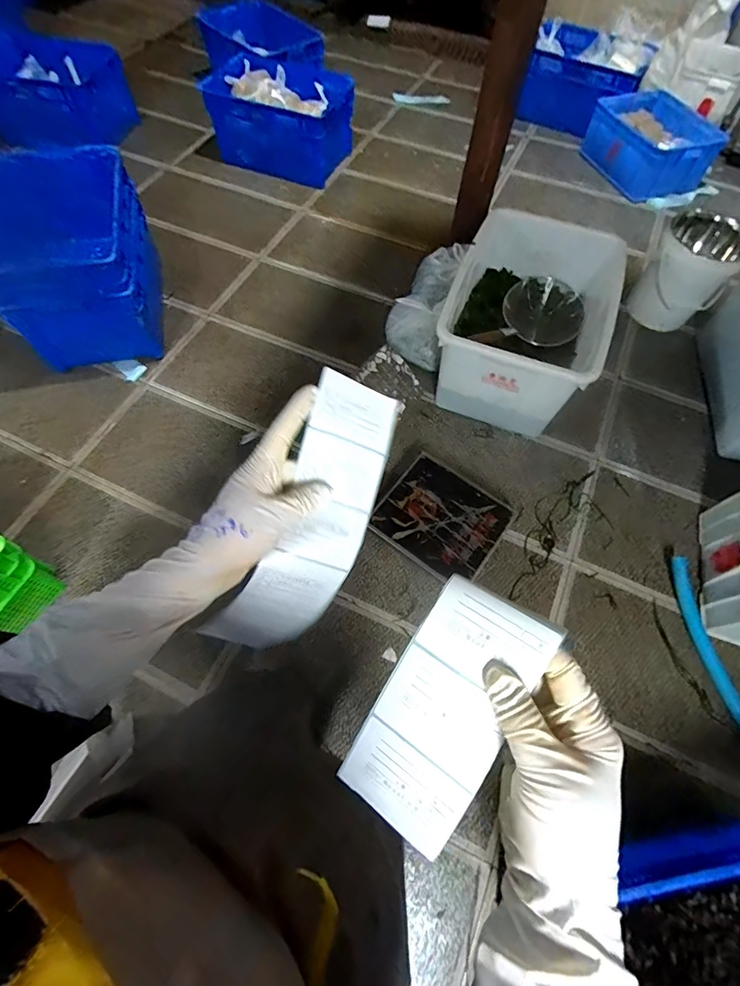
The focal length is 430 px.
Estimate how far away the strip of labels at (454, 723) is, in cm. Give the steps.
Edges: (511, 604), (385, 821)
True span ≈ 15.2 cm
Span in the image = √((511 - 385)² + (821 - 604)²) = 251 px
Distance = focal length · true span / span in the image = 430 · 15.2 / 251 = 26.0 cm
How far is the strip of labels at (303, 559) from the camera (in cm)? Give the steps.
Edges: (371, 389), (247, 647)
True span ≈ 24.6 cm
Span in the image = √((371 - 247)² + (647 - 389)²) = 286 px
Distance = focal length · true span / span in the image = 430 · 24.6 / 286 = 37.0 cm
